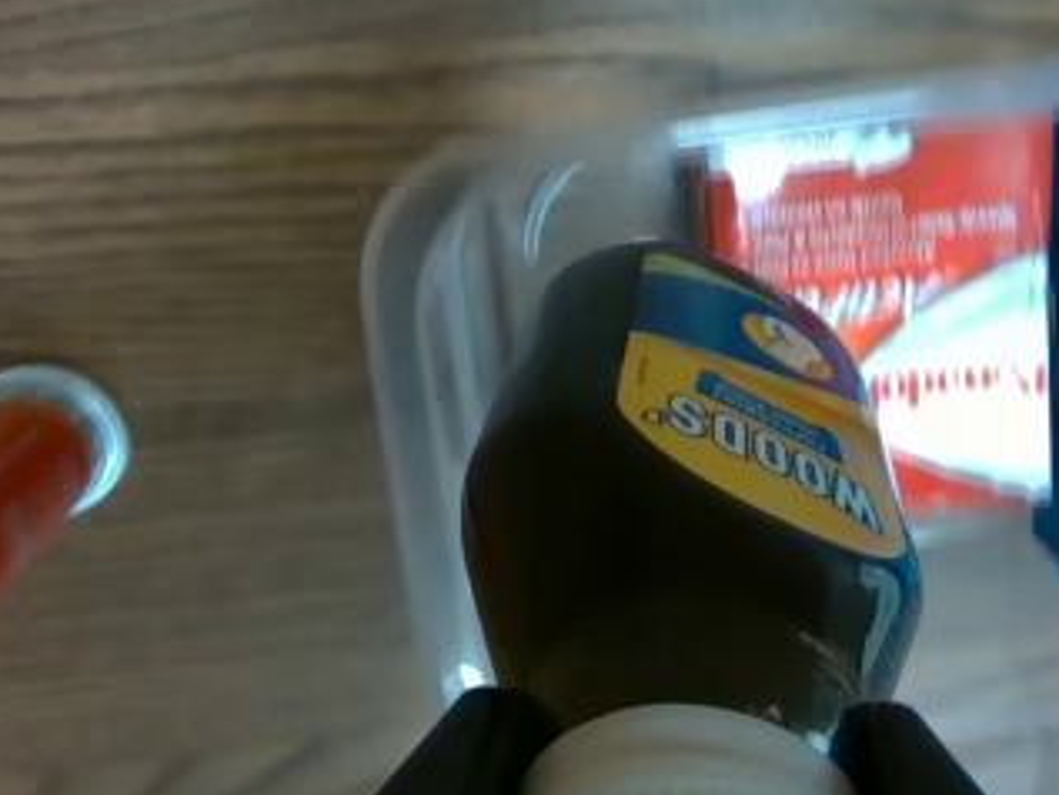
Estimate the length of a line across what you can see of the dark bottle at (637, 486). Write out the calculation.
Physical size ≈ 4.6 cm
Opposite edges: (469, 480), (893, 497)
Size in the image = √((893 − 469)² + (497 − 480)²) = 424 px
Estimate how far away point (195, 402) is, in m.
0.240
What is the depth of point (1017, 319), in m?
0.220
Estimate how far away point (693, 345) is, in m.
0.126
